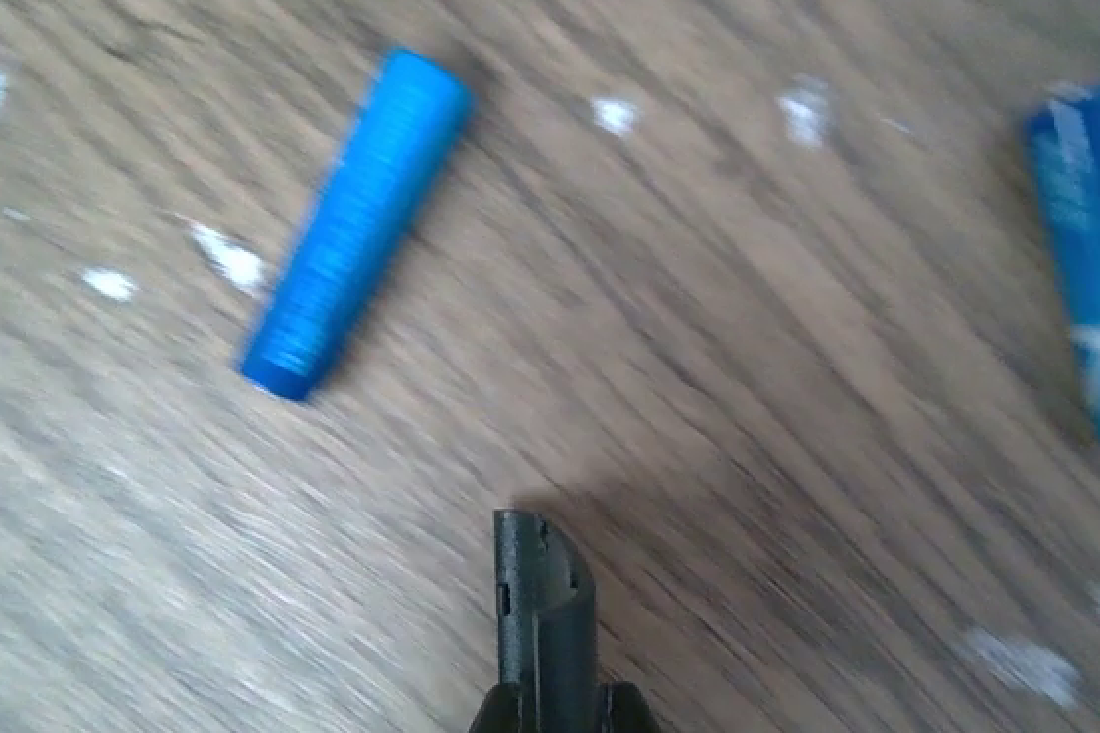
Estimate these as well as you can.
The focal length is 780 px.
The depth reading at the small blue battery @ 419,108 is 8.8 cm.
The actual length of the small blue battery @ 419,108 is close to 4.3 cm.
